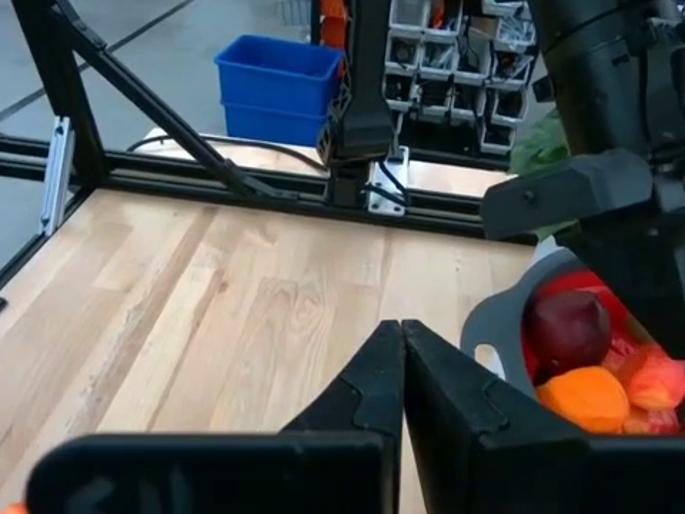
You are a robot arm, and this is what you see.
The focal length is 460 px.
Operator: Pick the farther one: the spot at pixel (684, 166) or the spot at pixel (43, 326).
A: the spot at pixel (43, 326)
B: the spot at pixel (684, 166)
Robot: A
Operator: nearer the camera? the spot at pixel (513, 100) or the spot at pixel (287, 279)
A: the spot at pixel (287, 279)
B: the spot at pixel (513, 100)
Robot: A
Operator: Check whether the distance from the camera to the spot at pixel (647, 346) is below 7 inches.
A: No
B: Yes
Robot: A
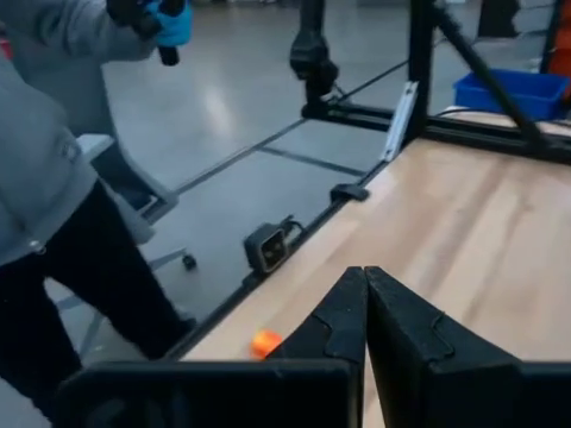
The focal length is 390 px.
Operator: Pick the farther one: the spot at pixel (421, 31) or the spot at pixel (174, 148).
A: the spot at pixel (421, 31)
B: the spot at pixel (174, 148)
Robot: B
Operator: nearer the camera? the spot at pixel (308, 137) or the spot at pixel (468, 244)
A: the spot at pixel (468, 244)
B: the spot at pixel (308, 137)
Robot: A
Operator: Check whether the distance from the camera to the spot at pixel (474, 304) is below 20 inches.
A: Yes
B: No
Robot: A
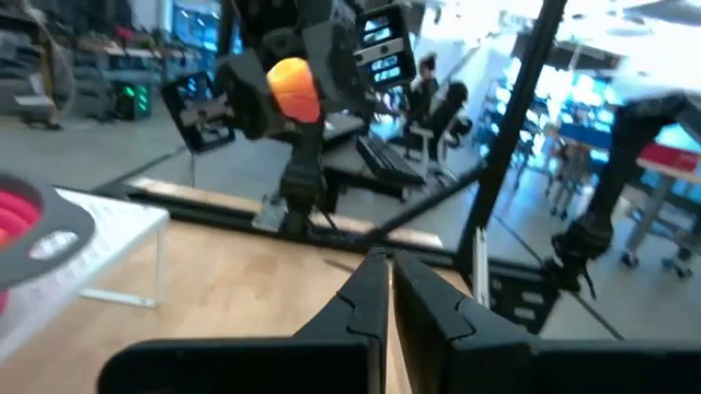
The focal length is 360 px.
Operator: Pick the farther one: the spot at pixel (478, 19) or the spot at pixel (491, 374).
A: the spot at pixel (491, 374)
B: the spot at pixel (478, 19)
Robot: B
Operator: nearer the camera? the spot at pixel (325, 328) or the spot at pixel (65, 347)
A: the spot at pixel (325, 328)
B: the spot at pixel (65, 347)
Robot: A
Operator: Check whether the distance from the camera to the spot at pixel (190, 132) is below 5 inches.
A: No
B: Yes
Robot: A
